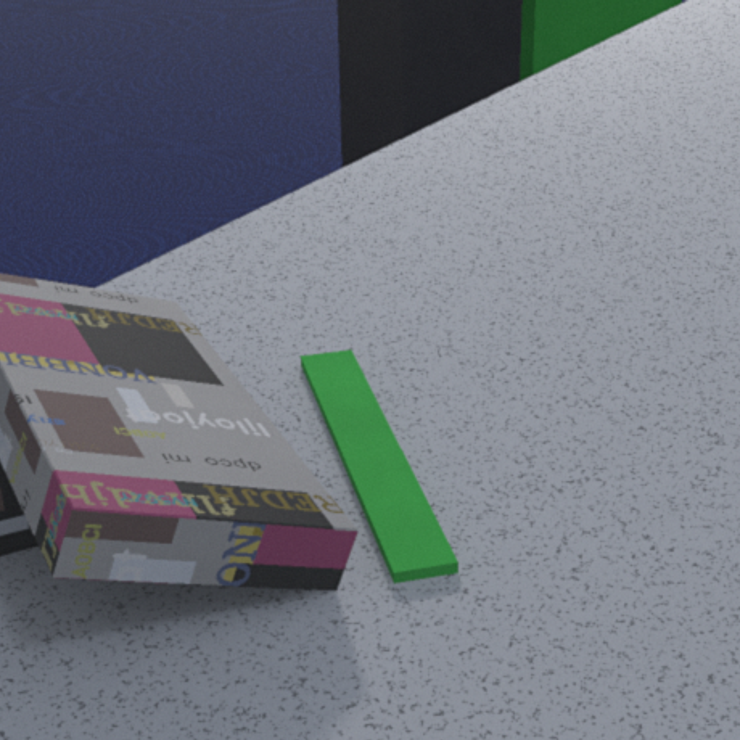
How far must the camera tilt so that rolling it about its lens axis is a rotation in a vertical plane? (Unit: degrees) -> Approx. 28°.
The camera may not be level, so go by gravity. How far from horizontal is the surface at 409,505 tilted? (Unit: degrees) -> Approx. 0°.
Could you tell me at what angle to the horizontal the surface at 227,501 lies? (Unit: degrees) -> Approx. 21°.
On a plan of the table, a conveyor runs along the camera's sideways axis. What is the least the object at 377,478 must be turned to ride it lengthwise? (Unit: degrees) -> Approx. 77°.
